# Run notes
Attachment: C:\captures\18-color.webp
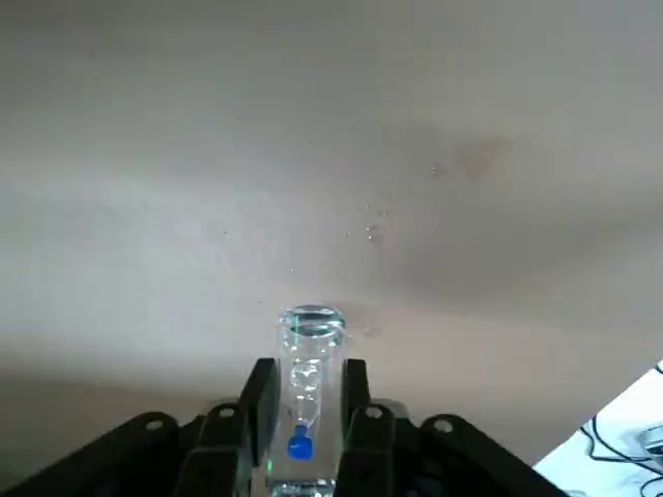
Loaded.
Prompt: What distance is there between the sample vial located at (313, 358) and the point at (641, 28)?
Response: 25.6 centimeters

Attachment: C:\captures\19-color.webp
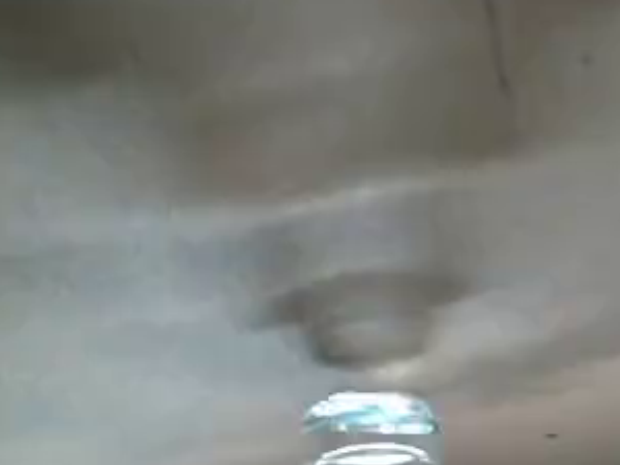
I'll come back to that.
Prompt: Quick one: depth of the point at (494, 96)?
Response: 10.0 centimeters

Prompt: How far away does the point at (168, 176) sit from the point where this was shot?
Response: 11.1 centimeters

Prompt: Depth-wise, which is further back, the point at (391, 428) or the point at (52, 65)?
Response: the point at (391, 428)

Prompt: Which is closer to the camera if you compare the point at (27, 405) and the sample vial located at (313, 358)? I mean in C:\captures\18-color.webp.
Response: the sample vial located at (313, 358)

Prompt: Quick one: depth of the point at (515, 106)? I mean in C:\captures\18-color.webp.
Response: 25.4 centimeters

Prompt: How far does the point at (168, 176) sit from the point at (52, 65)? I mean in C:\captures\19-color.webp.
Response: 2.2 centimeters

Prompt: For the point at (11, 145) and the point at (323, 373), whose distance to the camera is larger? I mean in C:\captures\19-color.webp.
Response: the point at (323, 373)

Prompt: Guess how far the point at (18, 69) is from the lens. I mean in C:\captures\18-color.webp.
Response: 24.7 centimeters

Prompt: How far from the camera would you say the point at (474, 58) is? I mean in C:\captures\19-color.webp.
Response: 9.4 centimeters

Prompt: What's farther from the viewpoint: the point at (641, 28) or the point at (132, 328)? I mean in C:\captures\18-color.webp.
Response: the point at (132, 328)

